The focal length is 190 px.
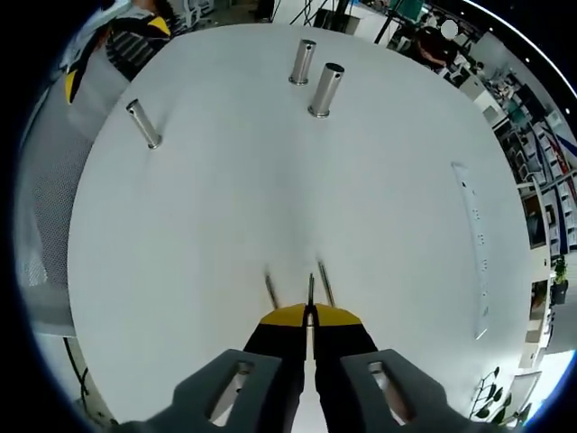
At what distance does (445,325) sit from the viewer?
15.8 centimetres

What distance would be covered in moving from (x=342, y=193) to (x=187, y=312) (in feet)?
0.561

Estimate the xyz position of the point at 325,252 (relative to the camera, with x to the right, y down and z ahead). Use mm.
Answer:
(20, 26, 155)

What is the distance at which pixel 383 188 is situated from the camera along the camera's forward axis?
18.5 centimetres

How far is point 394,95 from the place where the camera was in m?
0.251

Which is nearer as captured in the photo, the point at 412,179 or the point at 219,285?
the point at 219,285

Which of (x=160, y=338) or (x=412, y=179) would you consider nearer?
(x=160, y=338)

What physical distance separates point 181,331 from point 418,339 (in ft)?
0.758

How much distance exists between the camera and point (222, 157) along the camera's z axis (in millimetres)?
161

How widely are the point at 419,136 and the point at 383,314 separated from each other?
0.822ft

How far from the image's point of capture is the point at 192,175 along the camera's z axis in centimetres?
15.1

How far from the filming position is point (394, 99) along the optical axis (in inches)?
9.67

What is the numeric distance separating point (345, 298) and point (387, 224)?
82mm

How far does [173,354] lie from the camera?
0.345 ft

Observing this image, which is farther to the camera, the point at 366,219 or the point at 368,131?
the point at 368,131

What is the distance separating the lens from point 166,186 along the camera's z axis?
143mm

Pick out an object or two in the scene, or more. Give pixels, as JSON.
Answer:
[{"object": "cotter pin", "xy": [311, 290]}]

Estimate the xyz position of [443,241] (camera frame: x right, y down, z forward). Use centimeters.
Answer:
(17.3, 2.5, 18.6)
